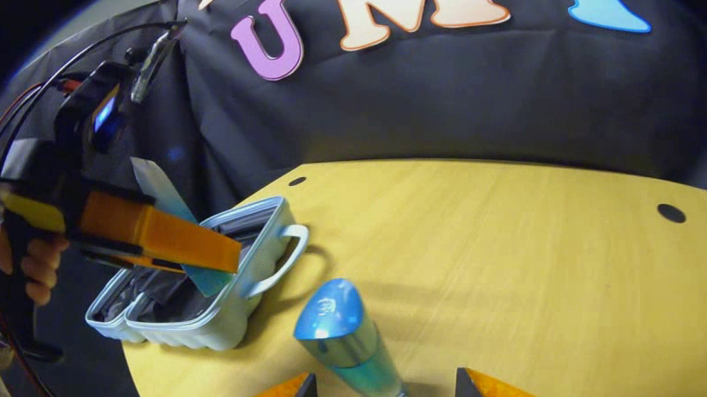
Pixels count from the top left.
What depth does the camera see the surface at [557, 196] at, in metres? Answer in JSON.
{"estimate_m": 0.409}
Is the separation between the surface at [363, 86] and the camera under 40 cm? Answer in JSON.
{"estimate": false}
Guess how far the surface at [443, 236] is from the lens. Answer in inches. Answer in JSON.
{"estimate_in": 16.0}
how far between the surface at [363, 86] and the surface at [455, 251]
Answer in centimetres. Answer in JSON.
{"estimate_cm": 50.3}
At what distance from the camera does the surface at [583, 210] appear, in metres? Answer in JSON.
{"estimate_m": 0.353}
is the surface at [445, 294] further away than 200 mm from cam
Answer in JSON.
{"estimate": true}
